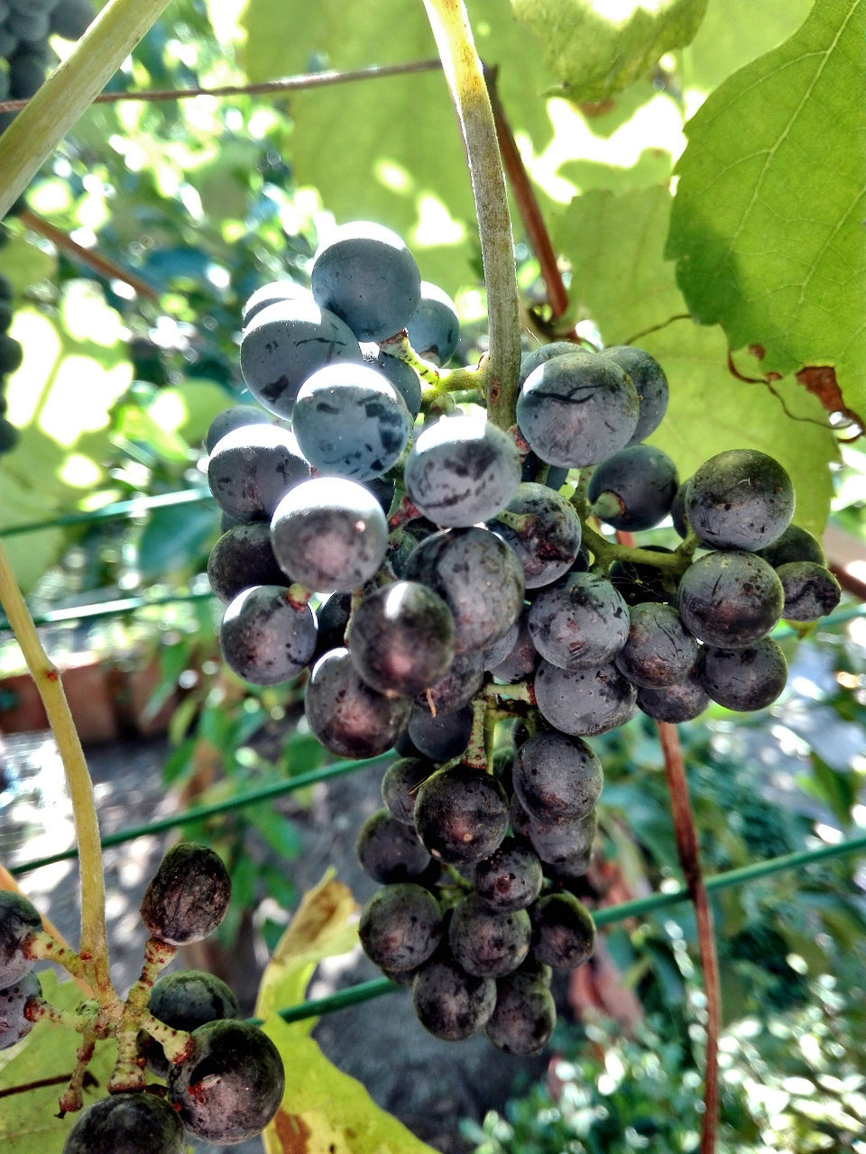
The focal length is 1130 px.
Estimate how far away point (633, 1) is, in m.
0.187
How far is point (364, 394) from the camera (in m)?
0.136
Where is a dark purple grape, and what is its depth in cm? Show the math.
Location: (577, 408)
Opposite edges: (520, 427), (635, 391)
Size in pixels = sqrt((635 - 520)^2 + (427 - 391)^2) = 121 px
Physical size: about 1.6 cm
Depth = focal length * physical size / size in pixels = 1130 * 1.6 / 121 = 14.9 cm
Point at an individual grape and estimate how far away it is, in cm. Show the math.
Location: (471, 581)
Opposite edges: (437, 534), (505, 633)
Size in pixels = sqrt((505 - 437)^2 + (633 - 534)^2) = 120 px
Physical size: about 1.4 cm
Depth = focal length * physical size / size in pixels = 1130 * 1.4 / 120 = 13.2 cm
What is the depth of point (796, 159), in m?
0.178
